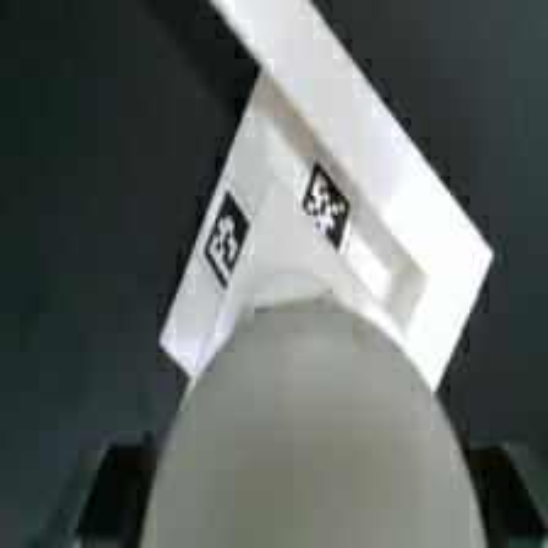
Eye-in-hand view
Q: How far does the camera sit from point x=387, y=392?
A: 68 mm
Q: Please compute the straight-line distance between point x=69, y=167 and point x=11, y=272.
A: 42 mm
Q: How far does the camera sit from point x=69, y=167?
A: 181 mm
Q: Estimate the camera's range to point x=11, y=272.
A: 185 mm
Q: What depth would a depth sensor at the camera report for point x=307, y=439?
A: 65 mm
